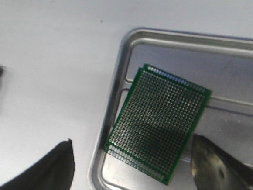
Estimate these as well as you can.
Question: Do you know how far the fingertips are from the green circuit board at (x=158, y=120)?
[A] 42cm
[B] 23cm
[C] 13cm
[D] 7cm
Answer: [D] 7cm

